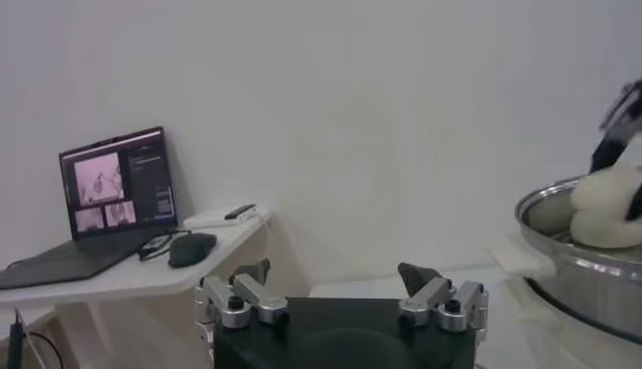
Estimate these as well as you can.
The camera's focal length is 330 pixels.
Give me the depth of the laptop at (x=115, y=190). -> around 85.5 centimetres
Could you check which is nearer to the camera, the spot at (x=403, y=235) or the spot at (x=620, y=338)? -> the spot at (x=620, y=338)
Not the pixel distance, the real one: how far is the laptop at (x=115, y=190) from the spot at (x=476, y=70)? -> around 89.8 centimetres
